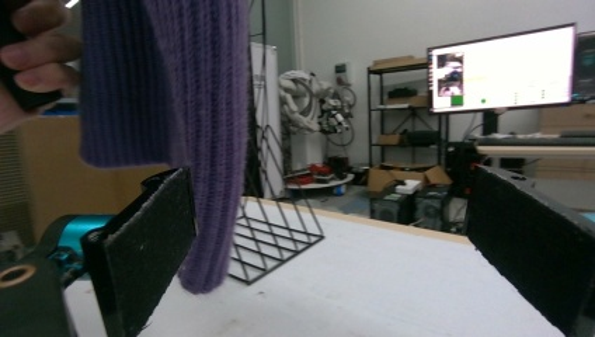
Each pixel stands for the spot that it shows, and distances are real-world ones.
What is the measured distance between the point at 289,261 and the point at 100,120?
302 mm

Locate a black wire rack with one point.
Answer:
[271,235]

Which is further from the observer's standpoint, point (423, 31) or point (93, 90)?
point (423, 31)

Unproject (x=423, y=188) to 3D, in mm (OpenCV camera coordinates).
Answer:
(758, 122, 1832)

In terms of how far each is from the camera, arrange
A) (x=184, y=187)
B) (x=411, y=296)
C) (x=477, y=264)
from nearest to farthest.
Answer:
(x=184, y=187), (x=411, y=296), (x=477, y=264)

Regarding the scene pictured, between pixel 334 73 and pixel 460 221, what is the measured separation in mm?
2254

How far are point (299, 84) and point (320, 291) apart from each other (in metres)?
2.817

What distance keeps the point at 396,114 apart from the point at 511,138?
1975 millimetres

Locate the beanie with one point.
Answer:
(190, 106)

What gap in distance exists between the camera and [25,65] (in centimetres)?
17.6

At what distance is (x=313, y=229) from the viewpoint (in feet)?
1.721

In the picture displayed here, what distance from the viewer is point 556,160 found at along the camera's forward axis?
2.061 metres

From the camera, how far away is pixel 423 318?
0.290 m

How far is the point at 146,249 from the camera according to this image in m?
0.069

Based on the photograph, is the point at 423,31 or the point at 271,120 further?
the point at 423,31

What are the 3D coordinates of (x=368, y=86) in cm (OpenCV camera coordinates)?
(72.6, -84.0, 310.5)

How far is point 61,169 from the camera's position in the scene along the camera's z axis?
1.657 m

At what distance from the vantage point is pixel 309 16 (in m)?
3.700

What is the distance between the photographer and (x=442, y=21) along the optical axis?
2.824 m
